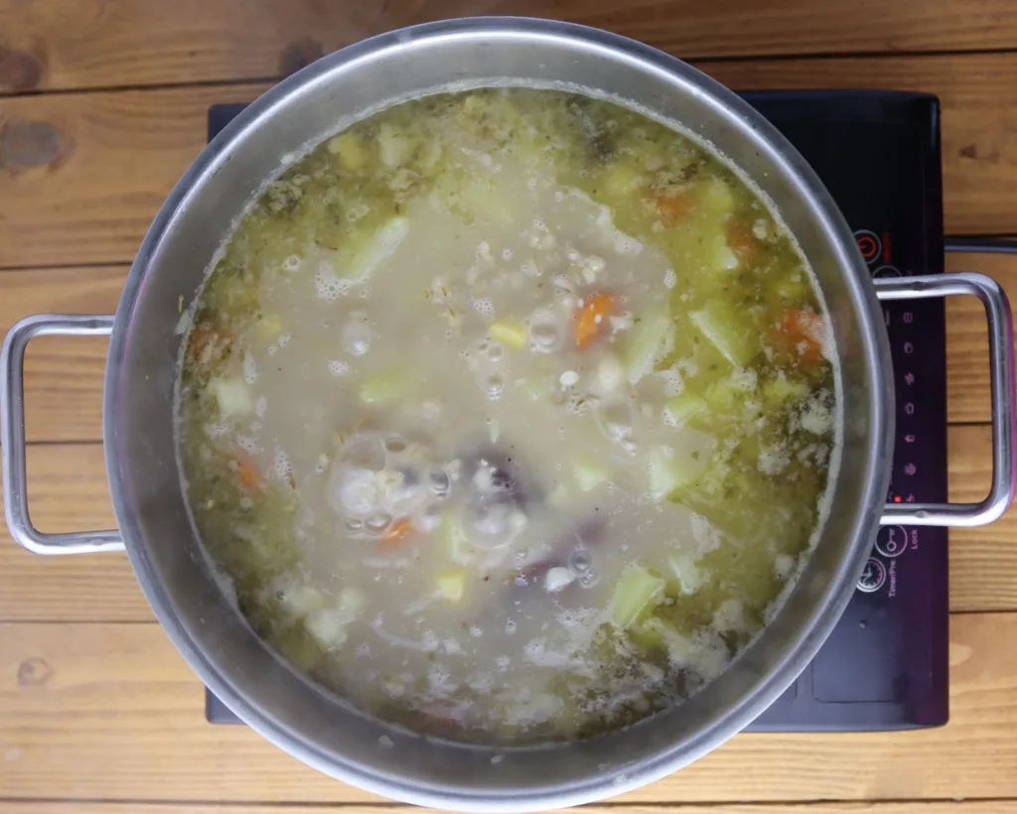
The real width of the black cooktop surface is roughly eleven inches.
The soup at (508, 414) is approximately eleven inches in width.
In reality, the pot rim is twelve inches wide.
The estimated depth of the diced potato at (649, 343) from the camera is twenty-one inches.
